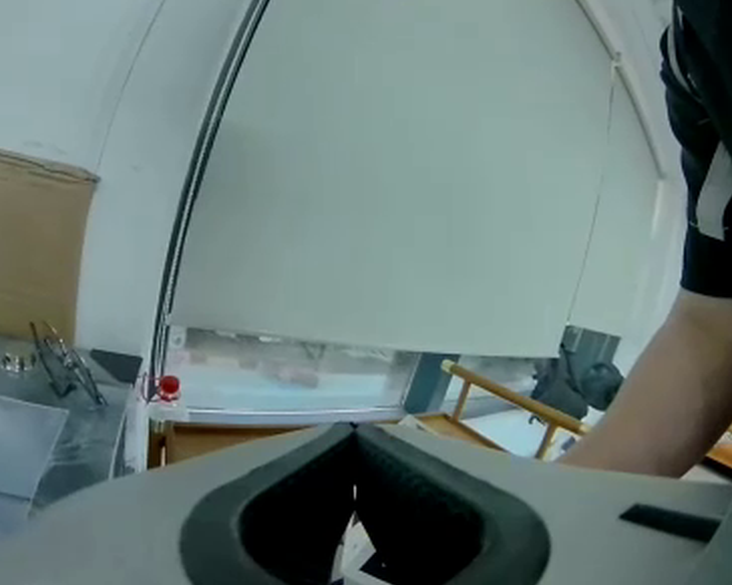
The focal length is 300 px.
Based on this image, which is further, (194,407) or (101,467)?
(194,407)

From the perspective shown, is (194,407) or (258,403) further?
(258,403)

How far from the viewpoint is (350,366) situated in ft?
3.935

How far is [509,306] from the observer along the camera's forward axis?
1.094 meters

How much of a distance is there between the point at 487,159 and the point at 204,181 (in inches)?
31.46

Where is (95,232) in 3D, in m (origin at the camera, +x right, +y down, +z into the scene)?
(-0.318, -0.069, 0.281)

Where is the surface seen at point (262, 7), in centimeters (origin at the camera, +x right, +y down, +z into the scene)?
(-20.6, -58.3, 45.8)

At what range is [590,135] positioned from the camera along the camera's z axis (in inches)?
47.39

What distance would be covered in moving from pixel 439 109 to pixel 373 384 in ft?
3.383

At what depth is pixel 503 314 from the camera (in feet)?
3.565

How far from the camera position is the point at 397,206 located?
0.743 metres

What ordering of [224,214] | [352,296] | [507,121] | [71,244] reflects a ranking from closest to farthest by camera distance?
[71,244] → [224,214] → [352,296] → [507,121]

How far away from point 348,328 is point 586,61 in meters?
1.717

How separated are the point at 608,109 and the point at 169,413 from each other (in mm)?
2232

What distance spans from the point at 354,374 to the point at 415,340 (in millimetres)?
421

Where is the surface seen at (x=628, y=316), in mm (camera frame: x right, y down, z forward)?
(2167, 215, 2098)

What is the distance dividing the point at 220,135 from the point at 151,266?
1.055ft

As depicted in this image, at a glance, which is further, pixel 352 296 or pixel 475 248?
pixel 475 248

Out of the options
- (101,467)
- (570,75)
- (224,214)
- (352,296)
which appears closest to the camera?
(101,467)

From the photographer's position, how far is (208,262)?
21.88 inches

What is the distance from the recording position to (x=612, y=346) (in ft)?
7.198

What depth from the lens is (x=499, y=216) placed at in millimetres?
951

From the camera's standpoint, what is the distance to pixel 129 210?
0.297 meters
